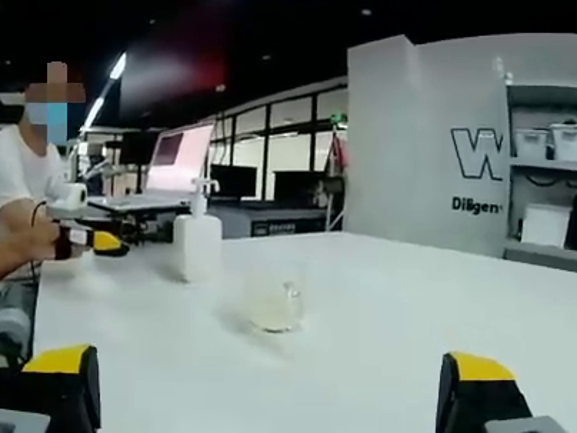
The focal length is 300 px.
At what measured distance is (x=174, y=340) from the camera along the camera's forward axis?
301 millimetres

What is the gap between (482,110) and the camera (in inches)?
86.05

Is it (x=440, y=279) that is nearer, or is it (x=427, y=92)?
(x=440, y=279)

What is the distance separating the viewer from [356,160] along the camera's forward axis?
296.8cm

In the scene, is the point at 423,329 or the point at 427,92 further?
the point at 427,92

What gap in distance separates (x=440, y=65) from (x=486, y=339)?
112.95 inches

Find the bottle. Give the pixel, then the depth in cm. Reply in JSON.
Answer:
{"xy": [197, 242], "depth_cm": 53.5}

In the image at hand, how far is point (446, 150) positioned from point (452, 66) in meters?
0.837

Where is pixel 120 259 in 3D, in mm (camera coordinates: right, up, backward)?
(-376, -98, -599)

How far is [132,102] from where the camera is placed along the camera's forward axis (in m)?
0.899

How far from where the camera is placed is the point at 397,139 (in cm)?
271.0

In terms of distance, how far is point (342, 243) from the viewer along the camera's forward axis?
1.055 meters

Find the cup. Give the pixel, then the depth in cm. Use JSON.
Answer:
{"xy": [274, 302], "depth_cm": 34.5}

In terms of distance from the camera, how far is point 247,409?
0.661 ft

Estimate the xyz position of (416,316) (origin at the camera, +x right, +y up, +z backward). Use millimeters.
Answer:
(198, -151, -414)

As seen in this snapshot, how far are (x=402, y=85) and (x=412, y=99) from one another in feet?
0.604

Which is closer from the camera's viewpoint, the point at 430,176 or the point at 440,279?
the point at 440,279

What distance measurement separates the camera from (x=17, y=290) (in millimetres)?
546

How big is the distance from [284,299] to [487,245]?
2.620m
